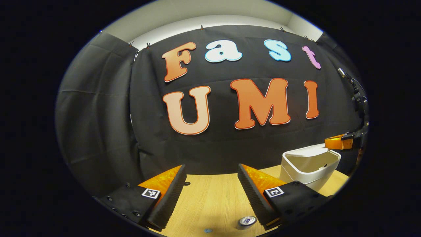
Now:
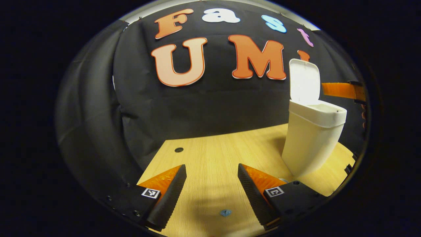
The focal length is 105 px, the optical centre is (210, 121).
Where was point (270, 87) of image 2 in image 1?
[274, 132]
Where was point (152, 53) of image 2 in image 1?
[164, 98]
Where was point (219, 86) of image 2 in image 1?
[223, 136]
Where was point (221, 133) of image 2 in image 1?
[225, 174]
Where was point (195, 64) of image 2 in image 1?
[201, 116]
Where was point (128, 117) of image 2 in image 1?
[145, 153]
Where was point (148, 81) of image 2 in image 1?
[162, 124]
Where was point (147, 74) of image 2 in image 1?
[161, 117]
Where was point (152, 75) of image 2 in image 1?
[165, 118]
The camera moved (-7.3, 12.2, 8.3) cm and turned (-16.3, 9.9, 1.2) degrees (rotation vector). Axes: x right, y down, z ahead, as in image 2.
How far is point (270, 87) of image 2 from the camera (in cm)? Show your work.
In image 1: (274, 132)
Lens distortion: too large to triangulate
Depth ≈ 50.1 cm
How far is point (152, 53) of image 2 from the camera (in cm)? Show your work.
In image 1: (164, 98)
Lens distortion: too large to triangulate
Depth ≈ 41.2 cm
